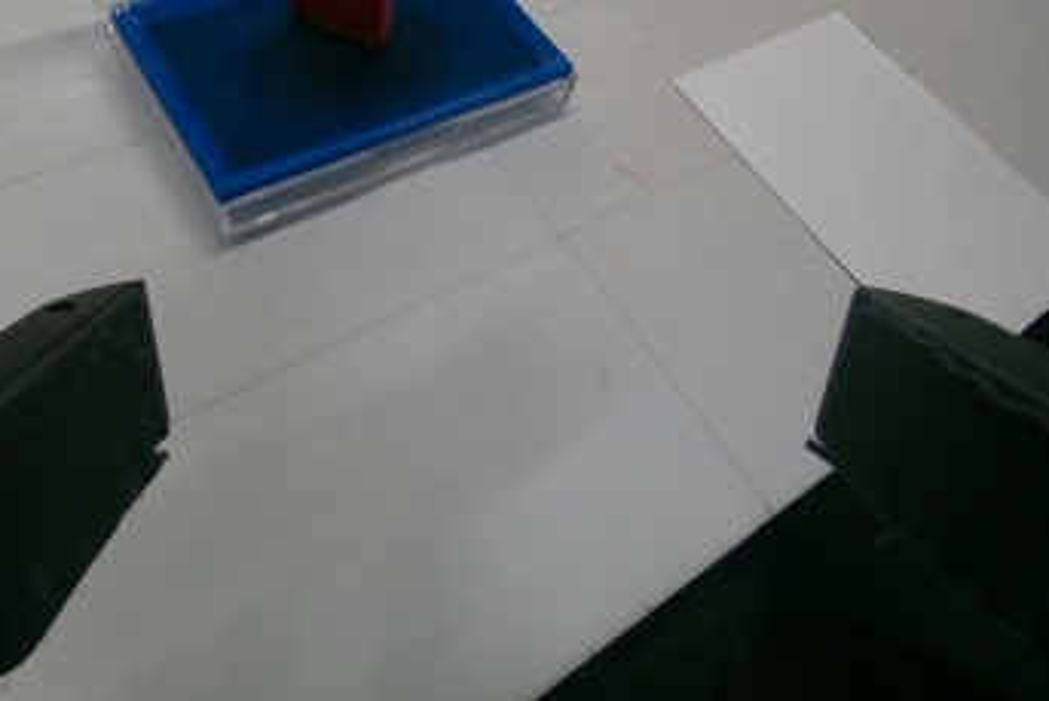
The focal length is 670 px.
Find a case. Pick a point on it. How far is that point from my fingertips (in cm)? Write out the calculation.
Where the fingertips would meet: at (476, 338), depth ≈ 10.8 cm
Case: at (331, 93), depth ≈ 21.2 cm
Ahead = object depth − fingertip depth = 21.2 − 10.8 = 10.4 cm
Right of the fingertips ≈ -4.2 cm
Down from the fingertips ≈ -8.3 cm
Total distance = √(ahead² + right² + down²) = √(10.4² + (-4.2)² + (-8.3)²) = 14.0 cm
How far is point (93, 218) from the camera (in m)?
0.196
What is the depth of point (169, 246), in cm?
19.6
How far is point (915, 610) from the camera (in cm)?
18.6
